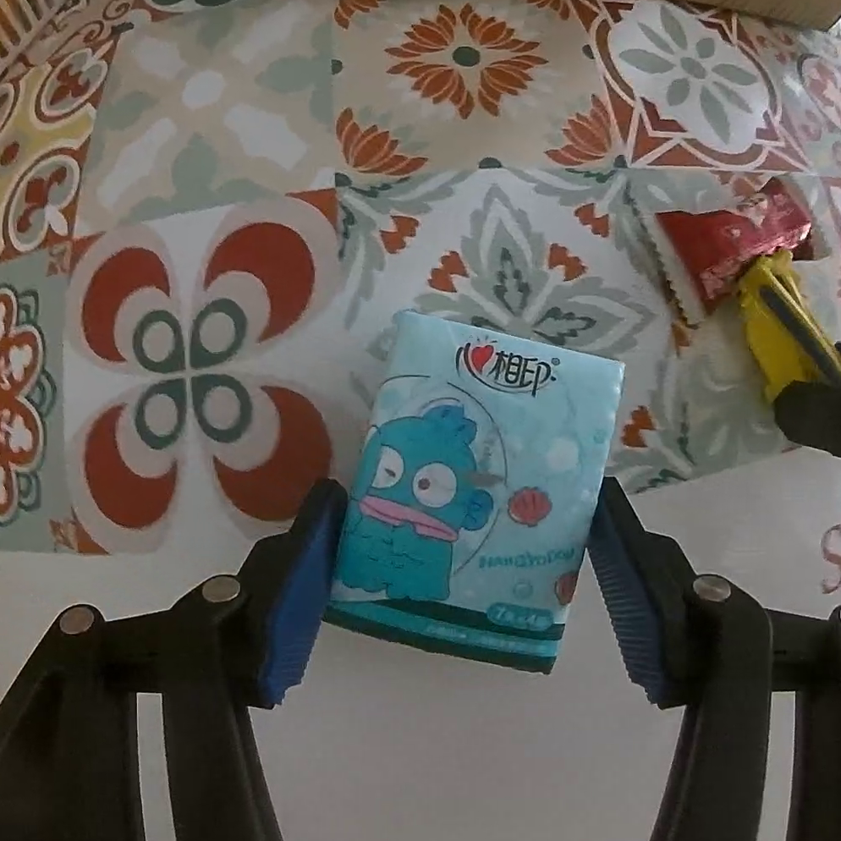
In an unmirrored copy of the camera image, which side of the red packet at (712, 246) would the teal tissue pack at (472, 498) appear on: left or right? left
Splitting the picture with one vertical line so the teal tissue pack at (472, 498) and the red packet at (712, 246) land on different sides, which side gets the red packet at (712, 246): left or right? right
